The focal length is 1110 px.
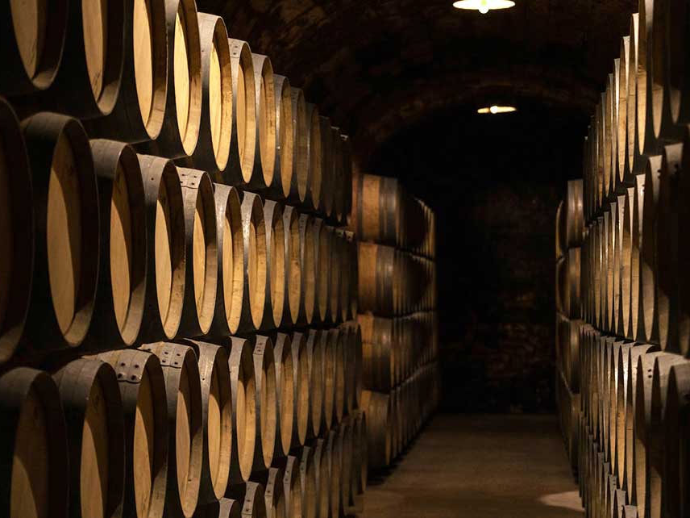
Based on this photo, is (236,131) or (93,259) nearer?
(93,259)

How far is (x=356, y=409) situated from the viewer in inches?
323

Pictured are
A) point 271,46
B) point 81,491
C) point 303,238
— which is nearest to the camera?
point 81,491

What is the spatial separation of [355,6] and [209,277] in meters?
6.33

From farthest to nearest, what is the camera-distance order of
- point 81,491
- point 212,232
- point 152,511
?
point 212,232 > point 152,511 > point 81,491

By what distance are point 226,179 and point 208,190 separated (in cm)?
61

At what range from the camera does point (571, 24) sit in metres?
10.8

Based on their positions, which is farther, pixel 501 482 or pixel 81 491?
pixel 501 482

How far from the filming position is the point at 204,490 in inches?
166

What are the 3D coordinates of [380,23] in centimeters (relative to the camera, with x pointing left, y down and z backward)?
(-34, -230, -1090)

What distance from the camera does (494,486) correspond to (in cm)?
978

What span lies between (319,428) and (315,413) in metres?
0.28

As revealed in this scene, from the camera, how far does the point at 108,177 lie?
3.06 meters

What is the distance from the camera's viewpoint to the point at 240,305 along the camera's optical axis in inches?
188

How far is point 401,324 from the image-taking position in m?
11.4

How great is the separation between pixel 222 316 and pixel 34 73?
6.74 ft

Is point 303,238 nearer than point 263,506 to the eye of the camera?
No

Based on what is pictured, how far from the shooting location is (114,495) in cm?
308

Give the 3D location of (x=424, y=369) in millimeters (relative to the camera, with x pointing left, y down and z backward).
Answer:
(-1006, 1395, -14104)

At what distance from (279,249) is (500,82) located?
30.4 feet

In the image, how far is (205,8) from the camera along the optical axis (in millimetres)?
7830

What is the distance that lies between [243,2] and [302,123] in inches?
106

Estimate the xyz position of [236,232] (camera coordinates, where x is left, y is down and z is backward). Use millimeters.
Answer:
(467, -113, -4788)
